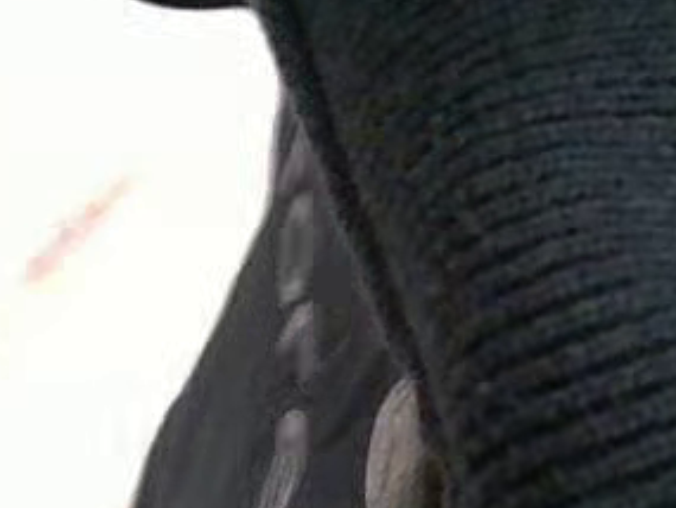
**Question:** How far does the spot at pixel (x=48, y=229) lie from the point of view of this shot? Use mm. Roughly is fine. Use a full sentence.
**Answer:** The spot at pixel (x=48, y=229) has a depth from the camera of 896 mm.

**Question:** How much distance lies between the spot at pixel (x=523, y=131) and the spot at pixel (x=53, y=186), point to point? Use mm. Roughly is fine. Use a full sentence.
**Answer:** The direct distance between the spot at pixel (x=523, y=131) and the spot at pixel (x=53, y=186) works out to 899 mm.

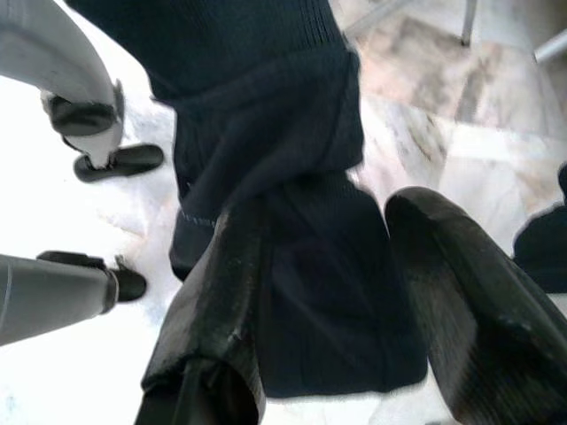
**Question:** How far does the spot at pixel (x=484, y=122) lie from the point of view of this shot? Use mm. Roughly is fine. Use a full sentence.
**Answer:** The spot at pixel (x=484, y=122) has a depth from the camera of 1073 mm.

**Question:** How much distance lies between the spot at pixel (x=348, y=355) and the spot at pixel (x=484, y=122), point to point? Use mm. Roughly is fine. Use a full sentence.
**Answer:** The direct distance between the spot at pixel (x=348, y=355) and the spot at pixel (x=484, y=122) works out to 1169 mm.

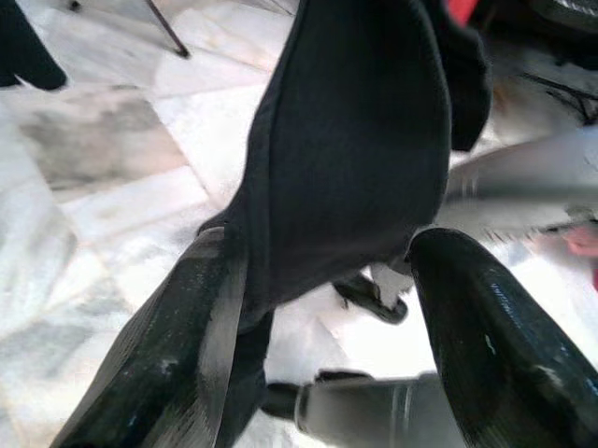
**Question:** How far does the spot at pixel (x=287, y=87) lie from the point of view of this shot? Use mm. Roughly is fine. Use a full sentence.
**Answer:** The spot at pixel (x=287, y=87) has a depth from the camera of 107 mm.

**Question:** How much distance lies between the spot at pixel (x=391, y=346) and the spot at pixel (x=499, y=203), point to point? Use mm. Roughly is fine. Use a full sentence.
**Answer:** The direct distance between the spot at pixel (x=391, y=346) and the spot at pixel (x=499, y=203) works out to 540 mm.

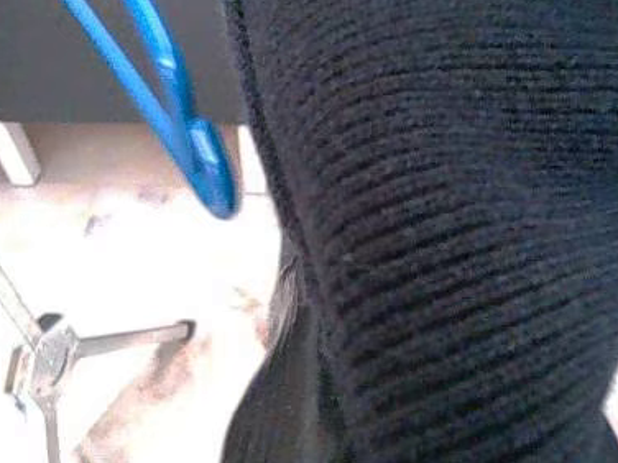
**Question:** How far does the spot at pixel (x=61, y=366) lie from the point of view of this shot? Use mm. Roughly is fine. Use a full sentence.
**Answer:** The spot at pixel (x=61, y=366) has a depth from the camera of 619 mm.

**Question:** How much distance lies between the spot at pixel (x=140, y=224) and the spot at pixel (x=395, y=100), point to point? Use mm. Roughly is fine. Use a full sentence.
**Answer:** The direct distance between the spot at pixel (x=140, y=224) and the spot at pixel (x=395, y=100) works out to 1005 mm.

